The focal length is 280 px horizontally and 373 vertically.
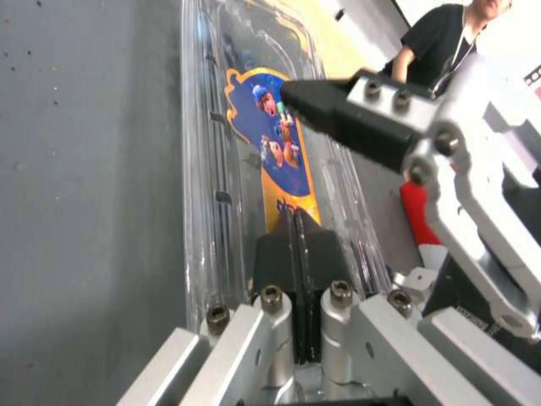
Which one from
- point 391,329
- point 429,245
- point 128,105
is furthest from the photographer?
point 429,245

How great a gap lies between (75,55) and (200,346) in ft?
0.392

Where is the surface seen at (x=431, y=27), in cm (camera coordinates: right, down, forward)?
(92.5, -77.4, 155.4)

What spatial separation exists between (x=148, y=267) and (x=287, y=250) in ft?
0.184

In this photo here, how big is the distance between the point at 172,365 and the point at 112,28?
0.143m

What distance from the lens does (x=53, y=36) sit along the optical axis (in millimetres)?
123

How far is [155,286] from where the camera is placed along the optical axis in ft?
0.359

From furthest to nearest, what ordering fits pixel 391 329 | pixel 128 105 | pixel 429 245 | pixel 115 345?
pixel 429 245
pixel 128 105
pixel 115 345
pixel 391 329

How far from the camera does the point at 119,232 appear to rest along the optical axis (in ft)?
0.356

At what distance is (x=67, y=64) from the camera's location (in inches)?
4.80

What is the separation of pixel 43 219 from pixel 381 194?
0.306 metres

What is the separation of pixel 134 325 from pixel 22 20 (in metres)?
0.110

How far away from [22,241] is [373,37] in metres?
3.091

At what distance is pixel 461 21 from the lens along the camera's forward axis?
1.503 m

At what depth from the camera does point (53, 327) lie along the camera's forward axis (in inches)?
3.31

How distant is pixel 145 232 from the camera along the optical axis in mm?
115

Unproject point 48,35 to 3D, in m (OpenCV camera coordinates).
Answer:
(-0.099, -0.058, 0.122)

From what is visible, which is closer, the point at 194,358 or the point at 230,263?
the point at 194,358

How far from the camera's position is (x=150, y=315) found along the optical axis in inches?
4.09

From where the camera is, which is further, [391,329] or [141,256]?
[141,256]

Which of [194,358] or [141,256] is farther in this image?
[141,256]

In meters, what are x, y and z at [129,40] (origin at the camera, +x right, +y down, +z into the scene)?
(-0.079, -0.071, 0.153)

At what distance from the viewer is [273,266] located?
10.2 centimetres
